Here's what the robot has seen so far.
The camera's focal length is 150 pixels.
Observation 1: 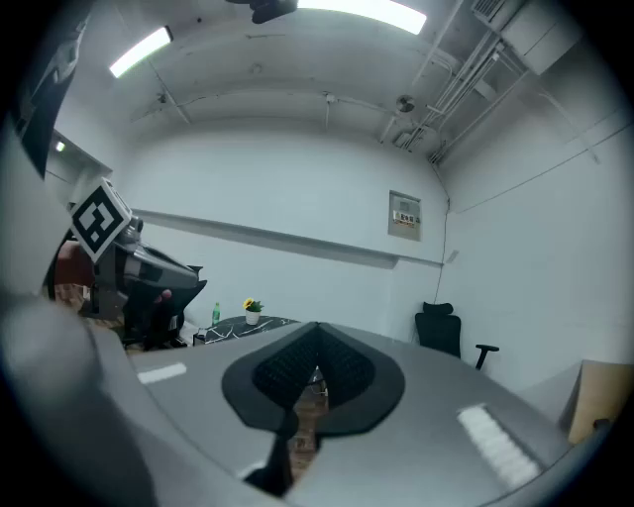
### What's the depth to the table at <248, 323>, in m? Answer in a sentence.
From where the picture was taken, the table at <248, 323> is about 0.90 metres away.

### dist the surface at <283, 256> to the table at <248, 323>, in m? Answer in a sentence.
The real-world distance between the surface at <283, 256> and the table at <248, 323> is approximately 0.76 metres.

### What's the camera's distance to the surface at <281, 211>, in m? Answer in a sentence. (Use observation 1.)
Relative to the camera, the surface at <281, 211> sits at a depth of 1.43 metres.

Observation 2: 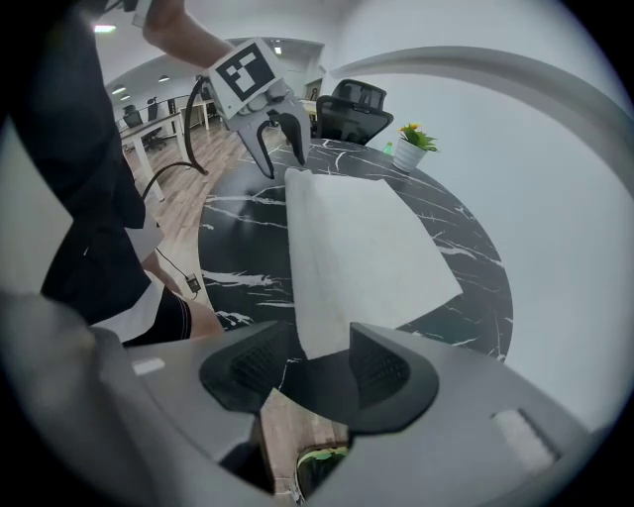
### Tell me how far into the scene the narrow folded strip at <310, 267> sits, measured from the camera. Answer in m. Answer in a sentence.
In camera coordinates, the narrow folded strip at <310, 267> has a depth of 0.17 metres.

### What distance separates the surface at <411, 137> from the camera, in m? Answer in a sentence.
The distance from the camera to the surface at <411, 137> is 0.38 metres.

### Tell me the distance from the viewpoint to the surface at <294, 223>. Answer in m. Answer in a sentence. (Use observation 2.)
In camera coordinates, the surface at <294, 223> has a depth of 0.20 metres.

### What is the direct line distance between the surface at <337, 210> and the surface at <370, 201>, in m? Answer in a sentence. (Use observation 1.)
Between the surface at <337, 210> and the surface at <370, 201>, the distance is 0.39 metres.

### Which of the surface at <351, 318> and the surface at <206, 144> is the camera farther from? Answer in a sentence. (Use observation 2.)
Looking at the surface at <351, 318> and the surface at <206, 144>, the one further back is the surface at <206, 144>.

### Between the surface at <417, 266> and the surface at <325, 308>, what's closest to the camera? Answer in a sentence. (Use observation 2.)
Of the surface at <417, 266> and the surface at <325, 308>, the one in front from the camera's view is the surface at <325, 308>.

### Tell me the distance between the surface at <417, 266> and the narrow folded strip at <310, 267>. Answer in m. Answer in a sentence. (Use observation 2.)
Going straight from the surface at <417, 266> to the narrow folded strip at <310, 267> covers 0.16 metres.

